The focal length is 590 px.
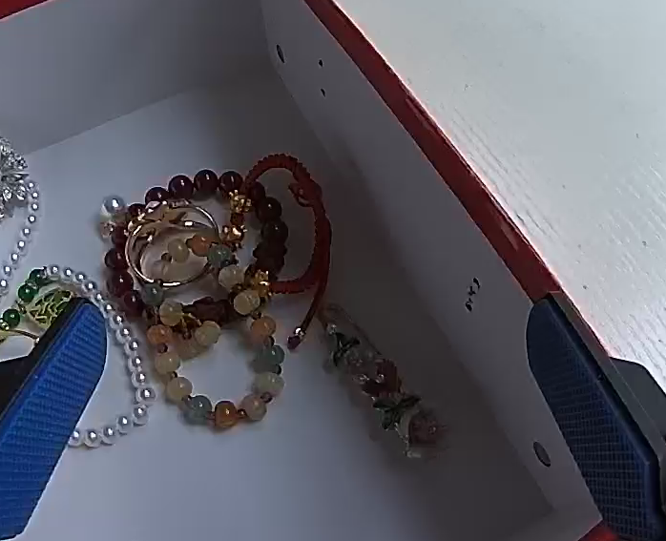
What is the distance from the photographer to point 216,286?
0.232m

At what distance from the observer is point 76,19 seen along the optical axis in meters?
0.233

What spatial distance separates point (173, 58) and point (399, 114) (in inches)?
6.14

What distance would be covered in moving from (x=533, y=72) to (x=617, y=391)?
15.9cm

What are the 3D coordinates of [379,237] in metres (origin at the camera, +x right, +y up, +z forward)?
(0.019, 0.014, 0.244)

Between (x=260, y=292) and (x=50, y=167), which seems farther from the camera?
(x=50, y=167)

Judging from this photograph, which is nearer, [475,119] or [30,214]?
[475,119]

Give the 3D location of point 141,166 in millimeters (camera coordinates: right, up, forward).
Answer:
(-92, 48, 271)

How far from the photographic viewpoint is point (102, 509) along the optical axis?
19.3 cm

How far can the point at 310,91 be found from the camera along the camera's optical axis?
25.4 centimetres

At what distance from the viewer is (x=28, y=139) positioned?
0.272 m

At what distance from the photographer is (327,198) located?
10.08 inches

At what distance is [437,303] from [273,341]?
6.3 cm

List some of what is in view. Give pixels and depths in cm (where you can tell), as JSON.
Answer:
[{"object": "beaded clip", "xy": [386, 393], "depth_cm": 20.7}, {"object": "green pendant", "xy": [38, 307], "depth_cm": 23.1}, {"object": "pearl necklace", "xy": [134, 379]}]

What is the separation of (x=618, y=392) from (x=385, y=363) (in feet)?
0.438

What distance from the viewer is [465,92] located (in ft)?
0.668

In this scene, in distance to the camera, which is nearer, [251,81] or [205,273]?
[205,273]

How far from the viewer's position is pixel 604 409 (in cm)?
8.3
